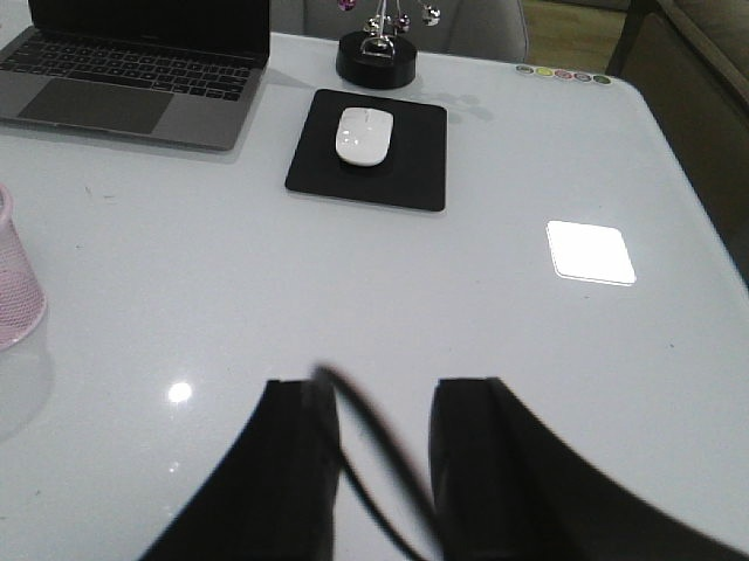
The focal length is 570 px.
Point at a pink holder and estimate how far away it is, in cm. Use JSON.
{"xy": [21, 297], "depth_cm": 41.1}
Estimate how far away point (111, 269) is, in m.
0.48
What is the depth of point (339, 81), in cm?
74.1
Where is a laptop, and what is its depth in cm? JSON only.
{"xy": [167, 70], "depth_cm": 69.2}
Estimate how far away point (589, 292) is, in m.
0.52
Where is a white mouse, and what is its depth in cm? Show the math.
Pixel: (365, 127)
Opposite edges: (338, 132), (388, 140)
Span in pixels = √((388 − 338)² + (140 − 132)²) = 51 px
True span ≈ 5.5 cm
Distance = focal length × true span / span in pixels = 570 × 5.5 / 51 = 61.5 cm
